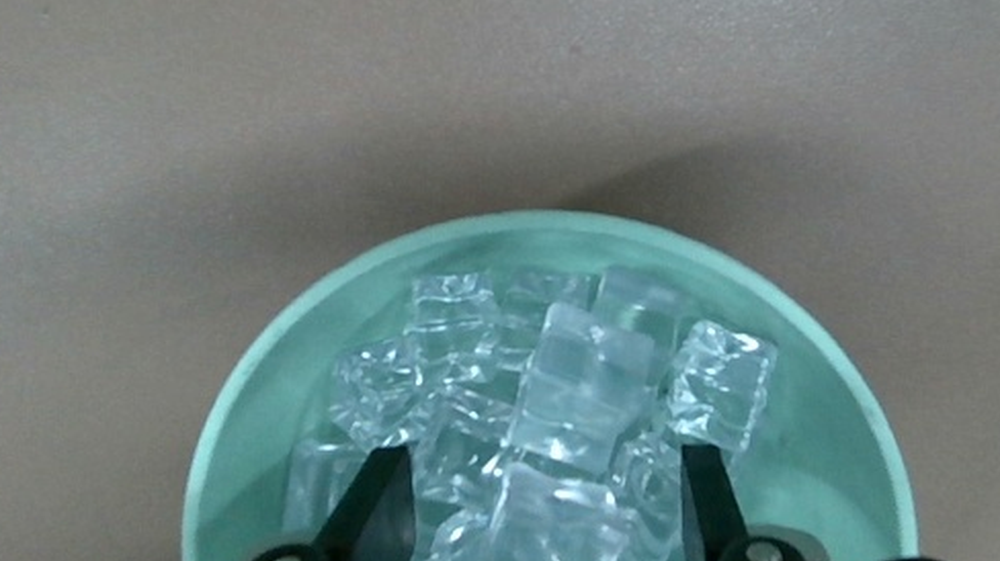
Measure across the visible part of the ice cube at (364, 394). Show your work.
True size ≈ 1.9 cm
Opposite edges: (330, 394), (419, 394)
Apparent size = 419 − 330 = 89 px
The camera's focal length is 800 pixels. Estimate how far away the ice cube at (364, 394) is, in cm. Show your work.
Distance = focal length × true size ÷ apparent size = 800 × 1.9 ÷ 89 = 17.1 cm
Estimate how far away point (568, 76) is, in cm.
18.6
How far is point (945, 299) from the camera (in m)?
0.191
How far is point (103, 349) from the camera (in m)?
0.199
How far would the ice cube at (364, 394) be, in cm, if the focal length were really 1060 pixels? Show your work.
Distance = focal length × true size ÷ apparent size = 1060 × 1.9 ÷ 89 = 22.6 cm
